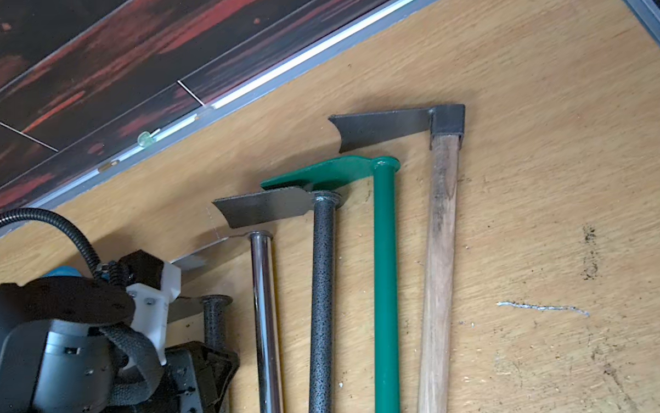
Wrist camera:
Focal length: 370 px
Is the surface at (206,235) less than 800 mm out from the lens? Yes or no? Yes.
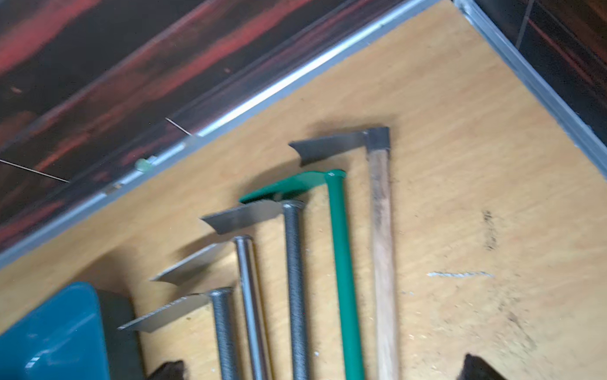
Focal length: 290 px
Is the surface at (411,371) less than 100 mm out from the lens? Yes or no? No.
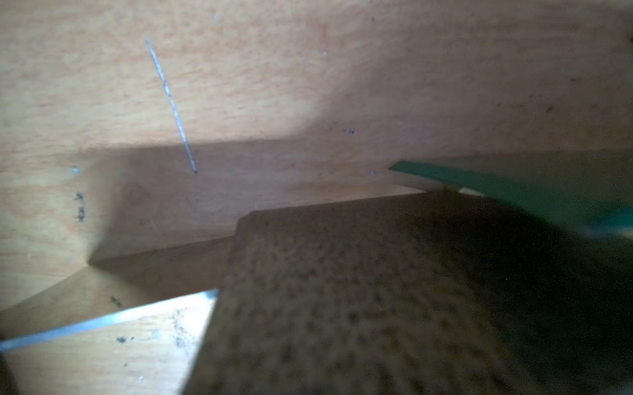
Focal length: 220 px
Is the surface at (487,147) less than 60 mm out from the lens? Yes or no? No.
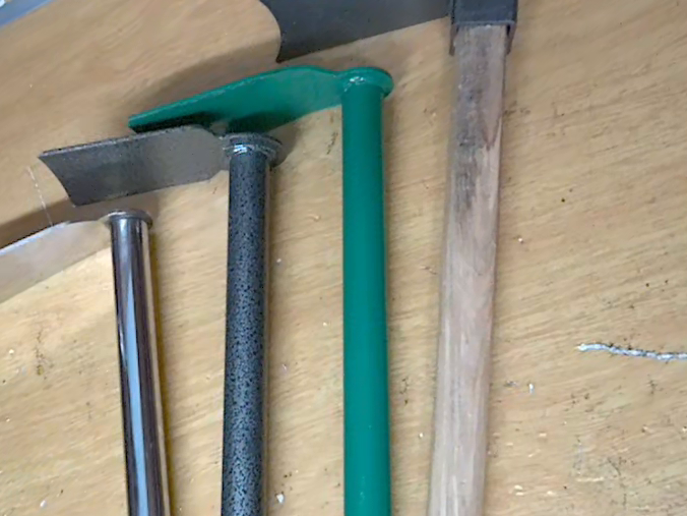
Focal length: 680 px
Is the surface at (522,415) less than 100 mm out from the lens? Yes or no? No.
